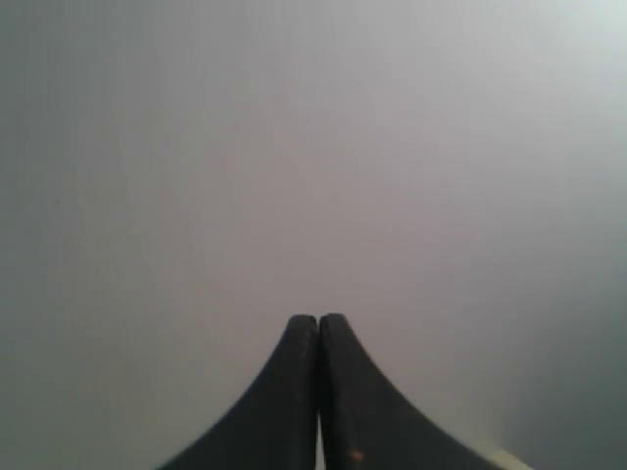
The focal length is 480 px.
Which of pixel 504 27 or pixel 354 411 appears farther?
pixel 504 27

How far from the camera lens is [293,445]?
66 millimetres

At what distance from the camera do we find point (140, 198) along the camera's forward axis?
0.647 meters

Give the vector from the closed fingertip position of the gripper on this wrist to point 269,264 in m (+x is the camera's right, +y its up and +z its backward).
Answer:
(-0.061, -0.035, -0.556)

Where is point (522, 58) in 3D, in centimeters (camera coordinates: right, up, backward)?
(30.1, 22.5, -69.6)

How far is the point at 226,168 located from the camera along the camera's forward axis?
66.0cm

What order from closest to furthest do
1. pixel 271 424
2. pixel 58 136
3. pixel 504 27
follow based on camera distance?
pixel 271 424
pixel 58 136
pixel 504 27

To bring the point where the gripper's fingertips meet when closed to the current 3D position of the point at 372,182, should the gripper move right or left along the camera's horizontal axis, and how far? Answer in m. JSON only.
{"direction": "right", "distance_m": 0.085}

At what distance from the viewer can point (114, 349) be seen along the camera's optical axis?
0.655m

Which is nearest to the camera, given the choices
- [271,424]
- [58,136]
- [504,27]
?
[271,424]

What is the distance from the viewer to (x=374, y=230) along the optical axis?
69.2 cm

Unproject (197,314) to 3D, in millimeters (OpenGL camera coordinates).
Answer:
(-158, -136, -667)

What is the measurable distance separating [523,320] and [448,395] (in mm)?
160

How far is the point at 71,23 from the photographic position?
62.6 centimetres

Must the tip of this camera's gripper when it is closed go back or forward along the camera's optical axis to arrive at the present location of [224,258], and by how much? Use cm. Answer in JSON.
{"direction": "forward", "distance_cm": 54.7}

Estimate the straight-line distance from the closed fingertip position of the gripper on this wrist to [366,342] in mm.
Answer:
609

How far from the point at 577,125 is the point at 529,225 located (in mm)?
161

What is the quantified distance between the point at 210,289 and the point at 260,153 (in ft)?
0.656

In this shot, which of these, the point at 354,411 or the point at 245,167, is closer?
the point at 354,411

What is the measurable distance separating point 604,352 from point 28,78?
35.93 inches

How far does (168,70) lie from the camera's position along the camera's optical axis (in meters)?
0.647

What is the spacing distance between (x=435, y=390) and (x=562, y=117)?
443 millimetres

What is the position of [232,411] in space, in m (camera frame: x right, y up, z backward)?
(-0.012, -0.030, -0.075)

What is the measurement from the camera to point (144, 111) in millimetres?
645

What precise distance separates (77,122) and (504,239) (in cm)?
61.4

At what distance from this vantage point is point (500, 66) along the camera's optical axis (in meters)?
0.692
